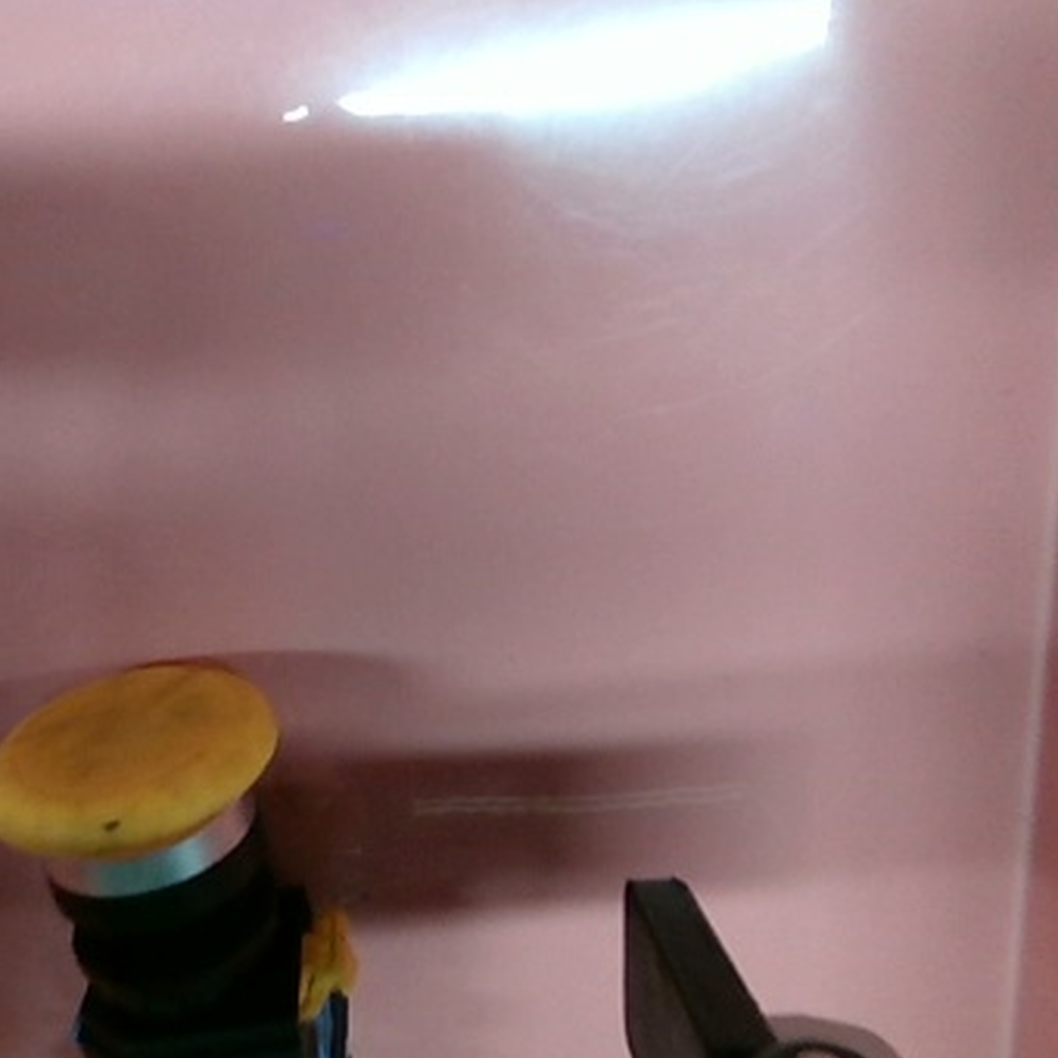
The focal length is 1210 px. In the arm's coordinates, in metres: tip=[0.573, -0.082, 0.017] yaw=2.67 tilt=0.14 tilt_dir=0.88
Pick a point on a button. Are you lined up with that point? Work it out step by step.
Button: pixel (182, 956)
Going straight down, the gripper lands at: (279, 913)
Error right in the image ≈ -0.013 m
Error up in the image ≈ 0.000 m
Image right, in the arm's axes = (cos(yaw), sin(yaw)) = (cos(2.67), sin(2.67)) = (-0.891, 0.454)
Image up, in the arm's axes = (-sin(yaw), cos(yaw)) = (-0.454, -0.891)
Move = error right × image right + error up × image up = -0.013 × (-0.891, 0.454) + 0.000 × (-0.454, -0.891) = (0.012, -0.006) m
Goal = tip + move = (0.573, -0.082) + (0.012, -0.006) = (0.585, -0.088) m
Distance to move = √(0.012² + (-0.006)²) = 0.013 m
Lined up (within 0.02 m)? 0.013 < 0.02, so yes
